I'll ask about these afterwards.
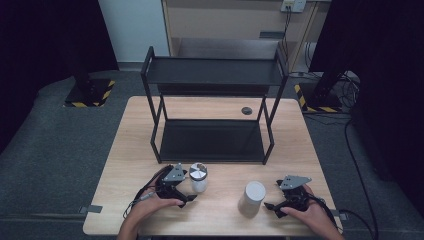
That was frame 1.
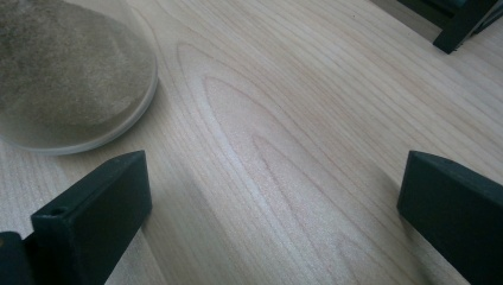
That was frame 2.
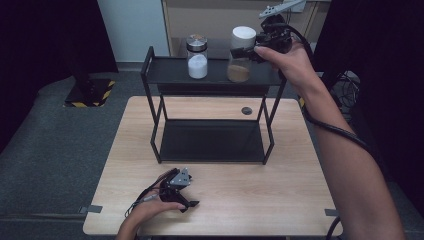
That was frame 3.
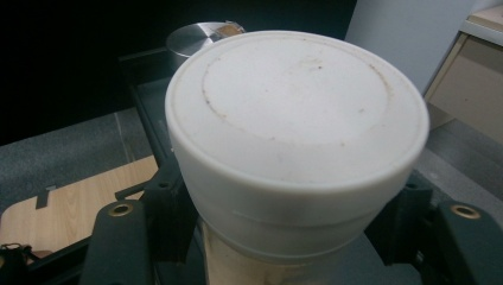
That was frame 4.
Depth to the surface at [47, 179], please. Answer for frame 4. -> Approximately 1.319 metres.
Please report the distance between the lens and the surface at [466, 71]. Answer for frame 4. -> The camera is 1.311 metres from the surface at [466, 71].
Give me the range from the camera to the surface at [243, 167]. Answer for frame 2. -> Around 0.097 metres.
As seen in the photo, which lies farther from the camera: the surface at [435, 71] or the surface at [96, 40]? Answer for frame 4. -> Probably the surface at [435, 71].
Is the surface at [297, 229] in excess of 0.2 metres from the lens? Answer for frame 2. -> Nope
